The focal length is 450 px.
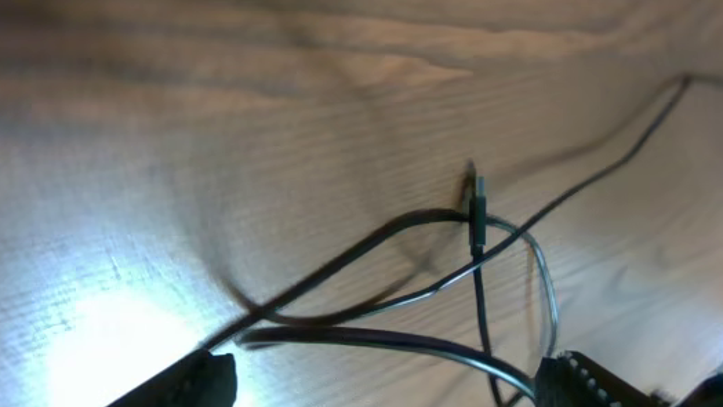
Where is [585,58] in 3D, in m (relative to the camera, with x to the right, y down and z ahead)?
(0.147, -0.095, 0.287)

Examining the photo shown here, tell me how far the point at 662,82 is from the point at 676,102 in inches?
1.36

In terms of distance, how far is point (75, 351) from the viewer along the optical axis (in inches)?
6.75

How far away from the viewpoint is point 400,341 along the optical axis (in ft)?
0.833

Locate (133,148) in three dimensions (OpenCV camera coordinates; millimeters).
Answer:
(-82, -20, 166)

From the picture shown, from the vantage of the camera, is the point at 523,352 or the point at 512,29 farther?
the point at 523,352

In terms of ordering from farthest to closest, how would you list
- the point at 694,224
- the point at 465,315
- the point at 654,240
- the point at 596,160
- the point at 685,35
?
the point at 694,224 > the point at 654,240 > the point at 685,35 > the point at 596,160 > the point at 465,315

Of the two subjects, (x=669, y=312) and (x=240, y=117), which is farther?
(x=669, y=312)

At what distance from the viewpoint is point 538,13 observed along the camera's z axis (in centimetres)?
25.5

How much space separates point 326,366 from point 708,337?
0.574 meters

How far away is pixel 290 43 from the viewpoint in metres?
0.187

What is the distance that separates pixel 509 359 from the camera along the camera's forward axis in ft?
1.057

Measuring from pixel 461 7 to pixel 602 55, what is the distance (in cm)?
13.1

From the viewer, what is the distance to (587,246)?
341 millimetres

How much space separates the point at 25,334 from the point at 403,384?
0.190 metres

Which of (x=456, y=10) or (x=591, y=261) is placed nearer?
(x=456, y=10)

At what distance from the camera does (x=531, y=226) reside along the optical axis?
29.8 centimetres

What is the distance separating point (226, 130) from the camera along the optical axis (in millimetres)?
182

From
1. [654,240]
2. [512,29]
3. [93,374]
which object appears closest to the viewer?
[93,374]

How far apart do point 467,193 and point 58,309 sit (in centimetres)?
19.9

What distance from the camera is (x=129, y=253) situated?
0.173 meters

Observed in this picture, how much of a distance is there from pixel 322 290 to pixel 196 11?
13.1cm

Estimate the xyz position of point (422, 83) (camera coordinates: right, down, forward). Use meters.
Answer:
(0.031, -0.060, 0.225)
